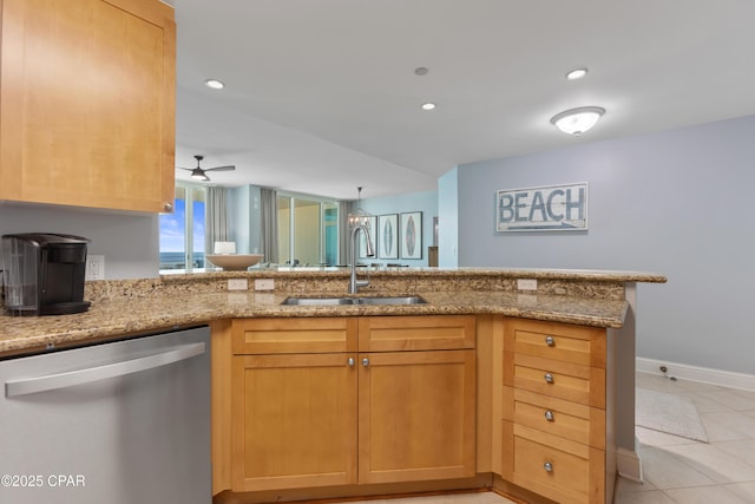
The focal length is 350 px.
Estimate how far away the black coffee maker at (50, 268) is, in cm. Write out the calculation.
Endpoints: (0, 273), (85, 273)
Physical size ≈ 30.9 cm
Size in pixels = 85 - 0 = 85 px
Distance from the camera = focal length · physical size / size in pixels = 350 · 30.9 / 85 = 127.2 cm
